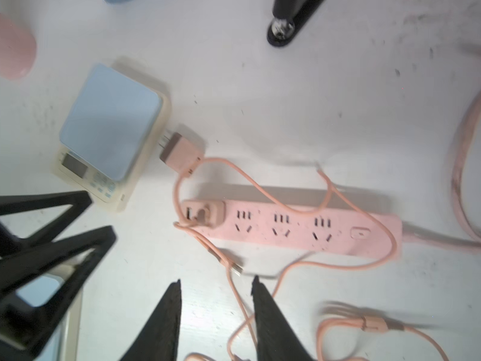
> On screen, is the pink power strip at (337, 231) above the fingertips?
Yes.
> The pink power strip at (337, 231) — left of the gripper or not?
No.
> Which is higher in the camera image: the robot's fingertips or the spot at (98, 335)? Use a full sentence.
In the camera image, the robot's fingertips appear higher than the spot at (98, 335).
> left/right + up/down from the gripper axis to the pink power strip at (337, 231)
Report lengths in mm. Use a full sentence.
In the gripper's own frame, pointing the fingers straight at the pink power strip at (337, 231) calls for a shift of 129 mm to the right and 54 mm down.
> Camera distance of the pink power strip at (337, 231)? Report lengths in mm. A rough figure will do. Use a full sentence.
The range from the camera to the pink power strip at (337, 231) is 215 mm.
